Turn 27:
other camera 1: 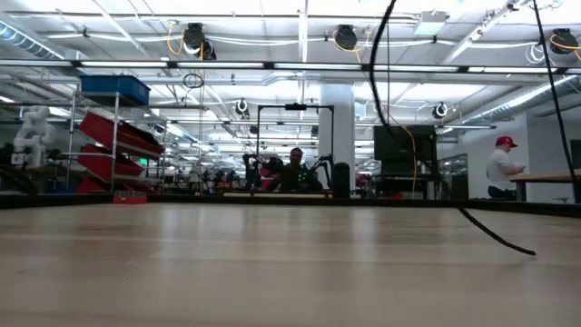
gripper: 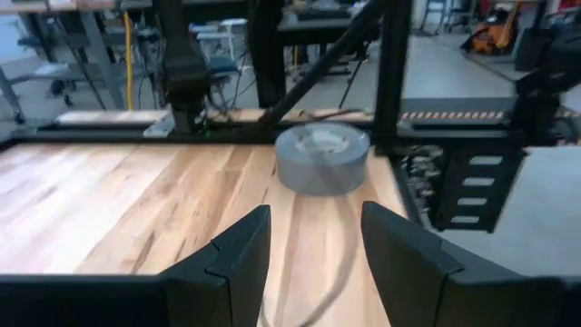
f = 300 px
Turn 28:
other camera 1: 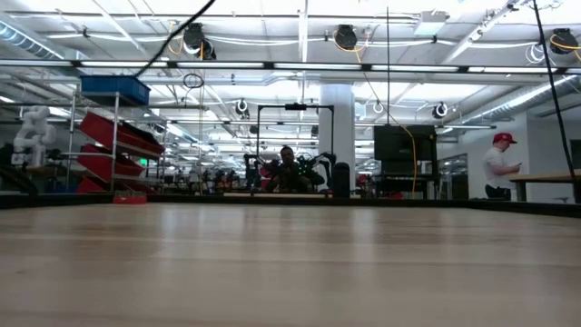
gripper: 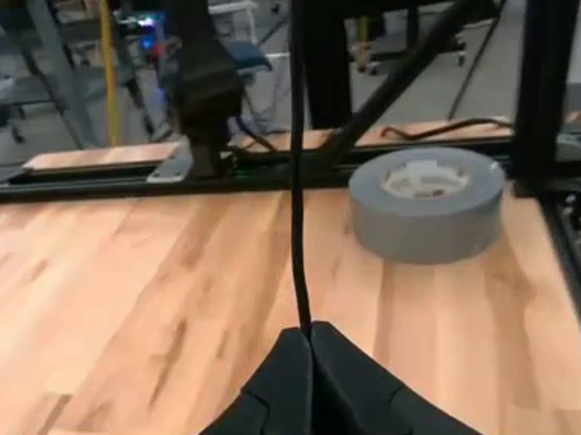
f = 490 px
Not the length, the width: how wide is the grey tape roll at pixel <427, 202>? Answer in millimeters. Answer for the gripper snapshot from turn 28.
129
